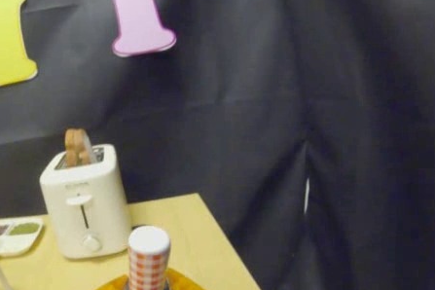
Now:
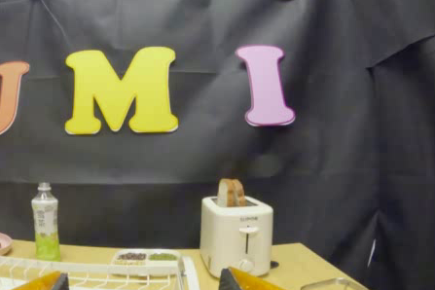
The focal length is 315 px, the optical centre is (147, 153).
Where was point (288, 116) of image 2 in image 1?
[167, 39]
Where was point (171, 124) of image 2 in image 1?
[30, 70]
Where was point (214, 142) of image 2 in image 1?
[80, 82]
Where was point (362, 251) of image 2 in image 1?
[295, 189]
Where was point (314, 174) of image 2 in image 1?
[213, 106]
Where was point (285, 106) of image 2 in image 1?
[162, 28]
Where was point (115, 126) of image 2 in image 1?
out of view
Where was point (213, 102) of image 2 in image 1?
[75, 37]
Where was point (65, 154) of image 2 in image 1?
out of view
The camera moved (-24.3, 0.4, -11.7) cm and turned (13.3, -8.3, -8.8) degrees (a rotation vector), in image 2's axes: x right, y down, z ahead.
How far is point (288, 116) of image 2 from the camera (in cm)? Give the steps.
In image 1: (167, 39)
Lens distortion: too large to triangulate
Depth by eye ≈ 93.5 cm
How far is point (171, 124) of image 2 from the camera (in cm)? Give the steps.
In image 1: (30, 70)
Lens distortion: too large to triangulate
Depth by eye ≈ 94.6 cm
